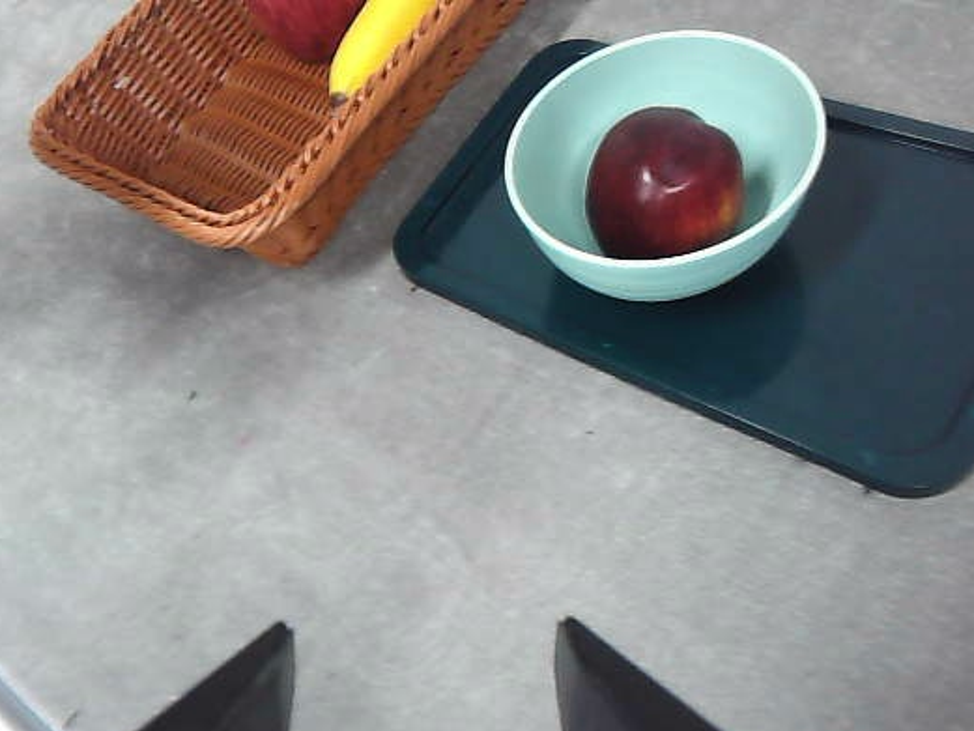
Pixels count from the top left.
How much is the width of the teal bowl at (664, 279), in inches?
My estimate is 4.7in.
How far would I have to move to get from the teal bowl at (664, 279) to the dark tray at (857, 354) in a straight line, in inches?
It's about 3.3in.
How far away does the teal bowl at (664, 279) sit from the point where this was shot, in inches?
12.4in, roughly.
Check which of the dark tray at (857, 354) and the wicker basket at (229, 143) is farther from the camera.
The wicker basket is the farther one.
